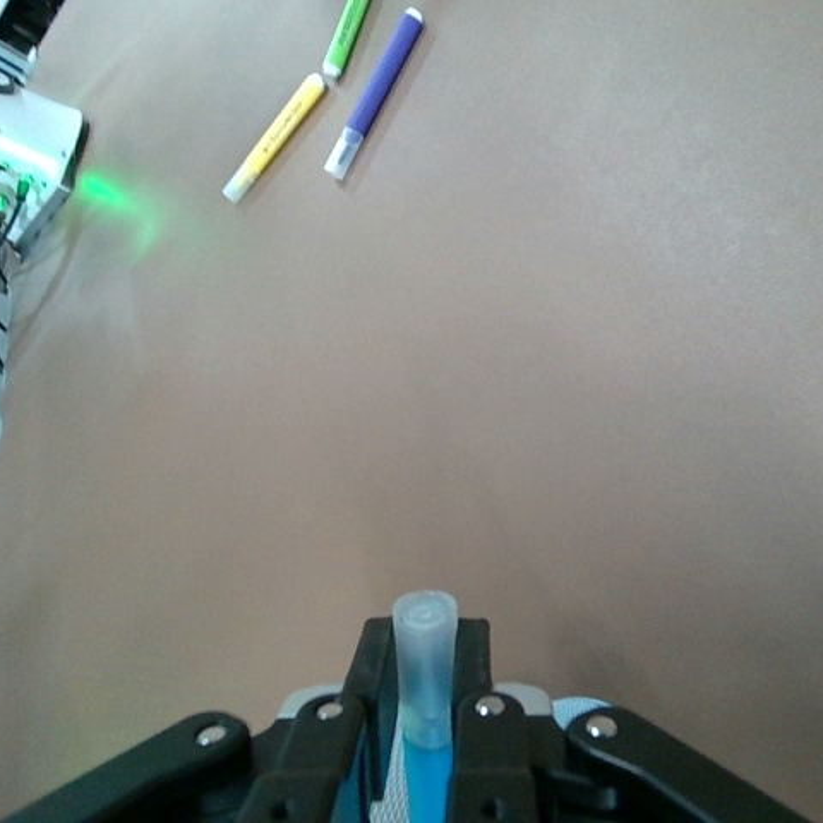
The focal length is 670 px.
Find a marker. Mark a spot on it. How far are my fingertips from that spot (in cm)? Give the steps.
Where the fingertips would meet: at (426, 655), depth ≈ 16.4 cm
Marker: at (312, 90), depth ≈ 54.5 cm
Forward = object depth - fingertip depth = 54.5 - 16.4 = 38.1 cm
Right of the fingertips ≈ -11.9 cm
Down from the fingertips ≈ -32.8 cm
Straight-line distance = √(forward² + right² + down²) = √(38.1² + (-11.9)² + (-32.8)²) = 51.7 cm
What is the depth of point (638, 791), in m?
0.095
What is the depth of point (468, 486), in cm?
33.7
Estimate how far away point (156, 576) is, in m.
0.499
